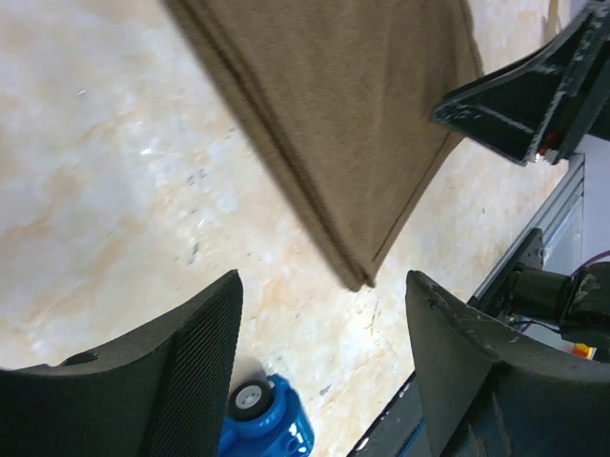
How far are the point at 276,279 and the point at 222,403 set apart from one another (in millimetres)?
133

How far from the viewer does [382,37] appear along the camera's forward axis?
0.278 metres

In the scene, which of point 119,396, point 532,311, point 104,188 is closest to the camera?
point 119,396

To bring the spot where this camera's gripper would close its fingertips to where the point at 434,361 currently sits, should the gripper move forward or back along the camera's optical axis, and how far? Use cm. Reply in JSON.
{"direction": "back", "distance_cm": 4.0}

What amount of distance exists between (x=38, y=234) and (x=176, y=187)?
0.198 ft

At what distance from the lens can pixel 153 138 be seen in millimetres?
190

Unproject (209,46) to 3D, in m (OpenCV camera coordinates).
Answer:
(-0.046, -0.087, 0.198)

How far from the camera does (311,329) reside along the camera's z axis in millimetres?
283

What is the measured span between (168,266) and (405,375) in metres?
0.266

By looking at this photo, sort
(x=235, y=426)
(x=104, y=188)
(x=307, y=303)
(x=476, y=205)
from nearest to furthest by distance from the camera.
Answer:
(x=104, y=188) → (x=235, y=426) → (x=307, y=303) → (x=476, y=205)

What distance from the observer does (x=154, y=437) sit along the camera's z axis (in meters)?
0.076

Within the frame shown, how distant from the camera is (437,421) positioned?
0.106 m

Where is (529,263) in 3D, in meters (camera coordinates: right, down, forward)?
(0.299, 0.046, 0.532)

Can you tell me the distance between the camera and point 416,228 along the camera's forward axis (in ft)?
1.154

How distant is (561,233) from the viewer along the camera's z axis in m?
0.633

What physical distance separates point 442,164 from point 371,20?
0.143 metres

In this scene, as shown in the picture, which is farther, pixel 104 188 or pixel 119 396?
pixel 104 188

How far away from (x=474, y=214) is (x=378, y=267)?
6.55 inches

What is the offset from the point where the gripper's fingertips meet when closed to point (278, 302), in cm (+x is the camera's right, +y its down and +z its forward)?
(-2.3, 2.7, 11.0)

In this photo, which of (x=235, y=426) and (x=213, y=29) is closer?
(x=213, y=29)

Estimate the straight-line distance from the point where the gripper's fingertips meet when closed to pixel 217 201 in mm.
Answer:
93

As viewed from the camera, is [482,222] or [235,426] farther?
[482,222]

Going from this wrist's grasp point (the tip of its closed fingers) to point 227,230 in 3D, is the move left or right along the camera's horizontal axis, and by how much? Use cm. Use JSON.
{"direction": "left", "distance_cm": 4.9}

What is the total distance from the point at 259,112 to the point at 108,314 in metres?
0.124

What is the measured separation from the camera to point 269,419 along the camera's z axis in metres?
0.226

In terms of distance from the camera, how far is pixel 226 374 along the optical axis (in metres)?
0.126

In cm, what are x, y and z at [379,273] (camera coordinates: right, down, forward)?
(6.0, 3.6, 32.6)
